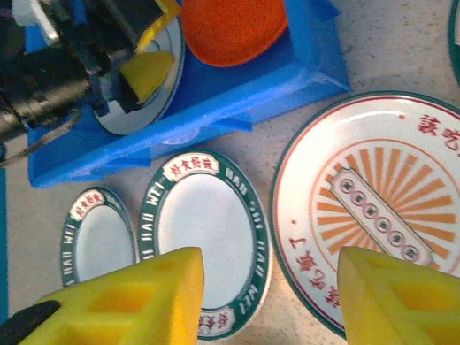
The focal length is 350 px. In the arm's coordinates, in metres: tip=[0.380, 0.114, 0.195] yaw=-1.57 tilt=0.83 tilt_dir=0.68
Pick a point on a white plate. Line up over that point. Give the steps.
White plate: pixel (394, 174)
Where the gripper would land: (416, 218)
Error right in the image ≈ -0.013 m
Error up in the image ≈ 0.030 m
Image right, in the arm's axes = (cos(yaw), sin(yaw)) = (cos(-1.57), sin(-1.57)) = (0.001, -1.000)
Image up, in the arm's axes = (-sin(yaw), cos(yaw)) = (1.000, 0.001)
Move = error right · image right + error up · image up = -0.013 · (0.001, -1.000) + 0.030 · (1.000, 0.001) = (0.030, 0.013) m
Target = tip + move = (0.380, 0.114) + (0.030, 0.013) = (0.410, 0.127) m
Length of the move = √(0.030² + 0.013²) = 0.033 m
Lined up to begin with (within 0.02 m)? 0.033 ≥ 0.02, so no
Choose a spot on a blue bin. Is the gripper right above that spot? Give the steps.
Blue bin: pixel (217, 102)
Where the gripper would land: (416, 218)
Error right in the image ≈ -0.097 m
Error up in the image ≈ 0.077 m
Image right, in the arm's axes = (cos(yaw), sin(yaw)) = (cos(-1.57), sin(-1.57)) = (0.001, -1.000)
Image up, in the arm's axes = (-sin(yaw), cos(yaw)) = (1.000, 0.001)
Move = error right · image right + error up · image up = -0.097 · (0.001, -1.000) + 0.077 · (1.000, 0.001) = (0.077, 0.097) m
Target = tip + move = (0.380, 0.114) + (0.077, 0.097) = (0.457, 0.211) m
Length of the move = √(0.077² + 0.097²) = 0.124 m
Lined up (within 0.02 m)? 0.124 ≥ 0.02, so no
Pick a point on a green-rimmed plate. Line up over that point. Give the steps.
Green-rimmed plate: pixel (202, 203)
Where the gripper would land: (416, 218)
Error right in the image ≈ -0.206 m
Error up in the image ≈ 0.007 m
Image right, in the arm's axes = (cos(yaw), sin(yaw)) = (cos(-1.57), sin(-1.57)) = (0.001, -1.000)
Image up, in the arm's axes = (-sin(yaw), cos(yaw)) = (1.000, 0.001)
Move = error right · image right + error up · image up = -0.206 · (0.001, -1.000) + 0.007 · (1.000, 0.001) = (0.007, 0.206) m
Target = tip + move = (0.380, 0.114) + (0.007, 0.206) = (0.387, 0.320) m
Length of the move = √(0.007² + 0.206²) = 0.206 m
Lined up to begin with (within 0.02 m)? 0.206 ≥ 0.02, so no
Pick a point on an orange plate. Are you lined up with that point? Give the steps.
Orange plate: pixel (234, 17)
Where the gripper would land: (416, 218)
Error right in the image ≈ -0.151 m
Error up in the image ≈ 0.188 m
Image right, in the arm's axes = (cos(yaw), sin(yaw)) = (cos(-1.57), sin(-1.57)) = (0.001, -1.000)
Image up, in the arm's axes = (-sin(yaw), cos(yaw)) = (1.000, 0.001)
Move = error right · image right + error up · image up = -0.151 · (0.001, -1.000) + 0.188 · (1.000, 0.001) = (0.188, 0.151) m
Target = tip + move = (0.380, 0.114) + (0.188, 0.151) = (0.568, 0.265) m
Length of the move = √(0.188² + 0.151²) = 0.241 m
Lined up (within 0.02 m)? 0.241 ≥ 0.02, so no
